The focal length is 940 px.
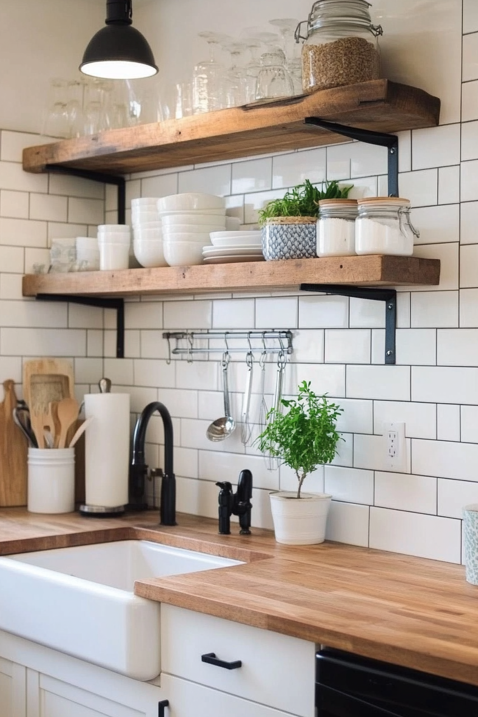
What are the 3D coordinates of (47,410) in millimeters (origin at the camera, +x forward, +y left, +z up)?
(3038, 620, -168)

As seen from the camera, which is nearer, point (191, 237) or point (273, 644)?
point (273, 644)

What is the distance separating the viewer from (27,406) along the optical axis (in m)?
3.07

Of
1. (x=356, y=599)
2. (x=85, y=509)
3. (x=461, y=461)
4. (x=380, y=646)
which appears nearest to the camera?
(x=380, y=646)

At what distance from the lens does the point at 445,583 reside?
2.05 meters

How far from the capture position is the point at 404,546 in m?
2.35

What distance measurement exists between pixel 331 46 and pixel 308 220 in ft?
1.35

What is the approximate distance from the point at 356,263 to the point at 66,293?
1188mm

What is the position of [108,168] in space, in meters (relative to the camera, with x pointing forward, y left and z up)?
(3.11, 0.43, 0.63)

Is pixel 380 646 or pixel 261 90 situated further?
pixel 261 90

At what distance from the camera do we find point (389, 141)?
2373 mm

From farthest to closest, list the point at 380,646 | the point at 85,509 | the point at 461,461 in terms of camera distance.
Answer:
the point at 85,509 > the point at 461,461 > the point at 380,646

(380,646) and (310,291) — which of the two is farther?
(310,291)

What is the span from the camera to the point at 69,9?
10.4ft

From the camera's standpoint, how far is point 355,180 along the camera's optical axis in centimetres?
248

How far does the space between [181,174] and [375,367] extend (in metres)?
0.99

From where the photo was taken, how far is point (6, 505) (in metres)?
3.05

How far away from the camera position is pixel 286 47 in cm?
254

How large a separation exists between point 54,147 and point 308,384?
1148mm

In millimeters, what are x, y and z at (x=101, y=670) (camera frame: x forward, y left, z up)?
(2138, 315, -713)

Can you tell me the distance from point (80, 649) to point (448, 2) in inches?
68.9

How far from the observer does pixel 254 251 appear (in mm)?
2453

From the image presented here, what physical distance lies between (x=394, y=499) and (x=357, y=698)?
2.59ft
